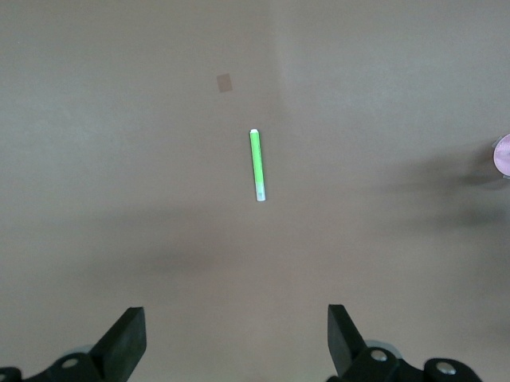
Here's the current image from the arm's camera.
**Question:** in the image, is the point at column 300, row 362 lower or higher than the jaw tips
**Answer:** In the image, the point at column 300, row 362 appears lower than the jaw tips.

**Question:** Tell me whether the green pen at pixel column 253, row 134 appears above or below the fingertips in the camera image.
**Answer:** The green pen at pixel column 253, row 134 appears above the fingertips in the camera image.

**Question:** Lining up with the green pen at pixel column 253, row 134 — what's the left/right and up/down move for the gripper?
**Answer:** Move 0.3 centimetres to the right and 13.5 centimetres up.

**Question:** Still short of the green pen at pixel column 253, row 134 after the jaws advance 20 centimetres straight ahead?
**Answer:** yes

